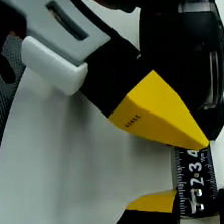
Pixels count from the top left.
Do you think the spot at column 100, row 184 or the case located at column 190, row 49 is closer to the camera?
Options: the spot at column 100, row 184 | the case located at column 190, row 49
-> the case located at column 190, row 49
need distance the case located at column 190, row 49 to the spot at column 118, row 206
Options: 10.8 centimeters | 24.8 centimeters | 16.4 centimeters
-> 10.8 centimeters
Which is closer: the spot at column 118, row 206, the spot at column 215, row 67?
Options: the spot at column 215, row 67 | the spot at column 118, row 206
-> the spot at column 215, row 67
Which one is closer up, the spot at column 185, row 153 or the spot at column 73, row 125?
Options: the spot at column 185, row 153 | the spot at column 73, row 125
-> the spot at column 185, row 153
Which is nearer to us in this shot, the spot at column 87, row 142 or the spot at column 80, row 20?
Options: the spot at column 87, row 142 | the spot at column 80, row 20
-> the spot at column 80, row 20
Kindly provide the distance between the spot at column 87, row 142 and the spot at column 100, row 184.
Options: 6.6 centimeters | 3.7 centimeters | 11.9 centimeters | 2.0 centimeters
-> 3.7 centimeters
